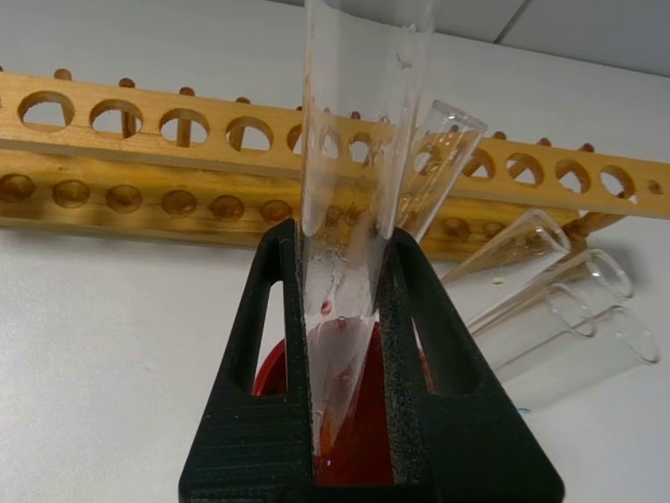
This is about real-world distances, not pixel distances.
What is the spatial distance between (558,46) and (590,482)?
0.364 meters

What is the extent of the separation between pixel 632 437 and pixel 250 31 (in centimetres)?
38.2

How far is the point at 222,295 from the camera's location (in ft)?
0.958

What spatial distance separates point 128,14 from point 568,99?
1.209 ft

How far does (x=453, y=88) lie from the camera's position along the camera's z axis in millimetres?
425

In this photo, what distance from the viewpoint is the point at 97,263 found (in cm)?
27.7

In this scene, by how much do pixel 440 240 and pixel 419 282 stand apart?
230 mm

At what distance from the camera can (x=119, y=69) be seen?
33.7cm

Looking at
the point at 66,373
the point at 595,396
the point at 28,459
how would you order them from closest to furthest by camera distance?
the point at 28,459
the point at 66,373
the point at 595,396

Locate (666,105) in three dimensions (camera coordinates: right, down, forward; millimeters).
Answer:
(306, -135, 499)

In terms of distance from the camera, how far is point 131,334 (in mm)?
267

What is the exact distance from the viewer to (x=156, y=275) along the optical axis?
285 millimetres

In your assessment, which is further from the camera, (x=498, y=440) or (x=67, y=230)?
(x=67, y=230)

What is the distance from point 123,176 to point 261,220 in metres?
0.084

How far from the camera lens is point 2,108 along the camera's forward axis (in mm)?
205

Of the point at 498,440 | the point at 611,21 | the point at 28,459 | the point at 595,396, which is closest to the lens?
the point at 498,440

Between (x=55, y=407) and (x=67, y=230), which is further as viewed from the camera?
(x=67, y=230)

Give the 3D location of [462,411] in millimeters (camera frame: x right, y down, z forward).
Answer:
(19, 24, 79)

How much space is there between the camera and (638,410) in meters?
0.343

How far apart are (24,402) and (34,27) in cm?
25.1

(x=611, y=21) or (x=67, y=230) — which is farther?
(x=611, y=21)

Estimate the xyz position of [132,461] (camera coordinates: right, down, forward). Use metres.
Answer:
(-0.100, 0.103, 0.243)

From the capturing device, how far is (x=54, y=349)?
25.3 centimetres
